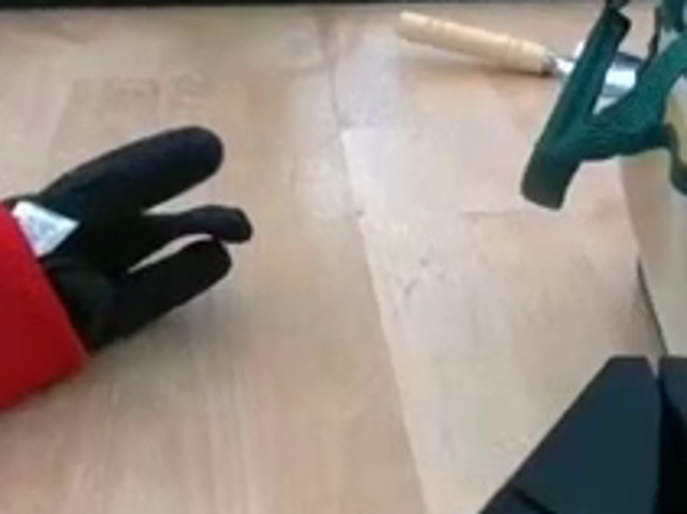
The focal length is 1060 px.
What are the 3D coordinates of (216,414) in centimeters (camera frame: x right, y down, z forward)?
(-4.0, 5.3, 37.1)

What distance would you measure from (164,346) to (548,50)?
1.090 ft

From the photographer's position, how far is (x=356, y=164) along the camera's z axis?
0.532 m

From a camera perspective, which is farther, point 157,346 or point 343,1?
point 343,1

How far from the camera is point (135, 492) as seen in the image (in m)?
0.339

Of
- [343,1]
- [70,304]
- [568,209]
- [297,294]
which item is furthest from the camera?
[343,1]

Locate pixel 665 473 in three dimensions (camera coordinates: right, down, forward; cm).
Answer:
(2.7, 1.8, 8.4)

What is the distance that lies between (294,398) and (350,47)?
1.141 ft

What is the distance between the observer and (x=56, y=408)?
377 mm

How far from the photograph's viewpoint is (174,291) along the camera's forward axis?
0.407 m

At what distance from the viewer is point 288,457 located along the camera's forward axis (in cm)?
34.9

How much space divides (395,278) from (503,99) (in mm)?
200

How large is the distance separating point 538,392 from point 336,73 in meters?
0.315

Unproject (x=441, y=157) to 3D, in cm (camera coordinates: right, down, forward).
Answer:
(5.2, -5.1, 53.7)

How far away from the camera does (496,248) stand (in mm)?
457

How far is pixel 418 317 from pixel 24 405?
0.142 m

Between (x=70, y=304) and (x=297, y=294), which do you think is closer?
(x=70, y=304)

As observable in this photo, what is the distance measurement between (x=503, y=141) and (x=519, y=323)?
16.9 centimetres

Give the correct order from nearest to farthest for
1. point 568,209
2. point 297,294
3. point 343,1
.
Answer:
point 297,294 < point 568,209 < point 343,1

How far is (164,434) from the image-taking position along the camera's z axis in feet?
1.189

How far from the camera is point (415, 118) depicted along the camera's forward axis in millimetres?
577

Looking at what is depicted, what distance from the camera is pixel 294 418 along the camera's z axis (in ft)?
1.203
